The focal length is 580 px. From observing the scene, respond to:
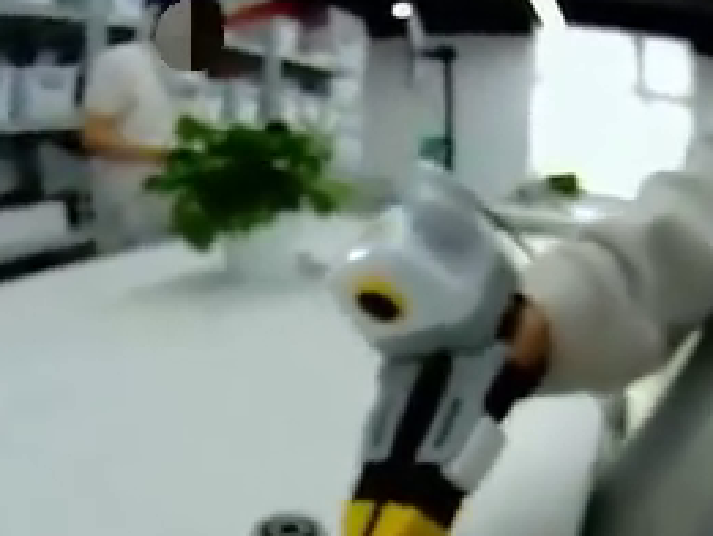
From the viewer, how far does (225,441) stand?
0.43 m

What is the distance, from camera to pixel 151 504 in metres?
0.34

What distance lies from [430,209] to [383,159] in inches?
205.78

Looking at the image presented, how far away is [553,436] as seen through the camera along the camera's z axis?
462mm

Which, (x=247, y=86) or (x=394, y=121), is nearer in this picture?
(x=247, y=86)

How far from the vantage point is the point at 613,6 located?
4.68 m

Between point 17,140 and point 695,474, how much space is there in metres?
3.20

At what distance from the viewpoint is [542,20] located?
4.89 metres

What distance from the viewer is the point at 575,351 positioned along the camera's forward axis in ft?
0.98

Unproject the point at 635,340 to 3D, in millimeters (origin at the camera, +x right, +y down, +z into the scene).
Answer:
(163, 33, 311)

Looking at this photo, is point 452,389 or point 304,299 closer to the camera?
point 452,389

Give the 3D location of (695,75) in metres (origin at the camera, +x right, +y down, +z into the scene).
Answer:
(3.032, -1.951, 4.440)

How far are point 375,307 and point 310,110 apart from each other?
14.310ft

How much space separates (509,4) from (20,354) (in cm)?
551.8

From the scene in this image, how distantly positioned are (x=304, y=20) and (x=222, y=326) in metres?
4.17

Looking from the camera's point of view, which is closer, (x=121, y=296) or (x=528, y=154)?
(x=121, y=296)

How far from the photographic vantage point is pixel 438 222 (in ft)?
0.84

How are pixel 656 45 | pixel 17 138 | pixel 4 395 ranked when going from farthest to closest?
pixel 656 45 → pixel 17 138 → pixel 4 395

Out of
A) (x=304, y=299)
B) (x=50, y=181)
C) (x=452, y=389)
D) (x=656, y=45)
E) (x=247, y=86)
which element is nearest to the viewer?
(x=452, y=389)

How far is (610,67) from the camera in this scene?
4.76 m

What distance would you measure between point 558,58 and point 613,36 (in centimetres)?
58.8

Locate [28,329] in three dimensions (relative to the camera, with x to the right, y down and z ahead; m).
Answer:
(-0.483, 0.069, 0.762)

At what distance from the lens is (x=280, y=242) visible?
3.283 feet
